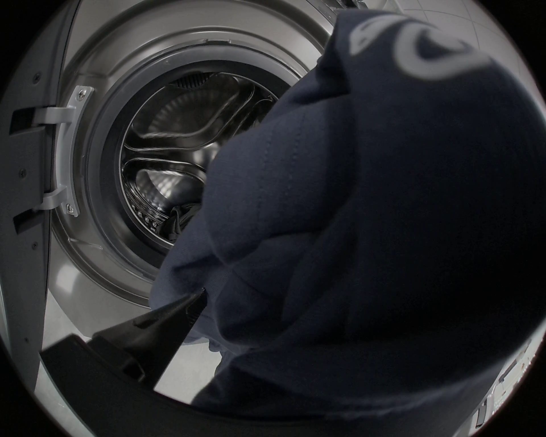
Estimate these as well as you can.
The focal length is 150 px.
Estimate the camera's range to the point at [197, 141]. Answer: It's about 0.329 m away.
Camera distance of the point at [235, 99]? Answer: I'd say 0.331 m.
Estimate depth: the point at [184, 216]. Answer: I'd say 0.297 m.
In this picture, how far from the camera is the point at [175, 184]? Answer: Depth: 0.373 m.
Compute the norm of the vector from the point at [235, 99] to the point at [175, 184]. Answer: roughly 0.295 m
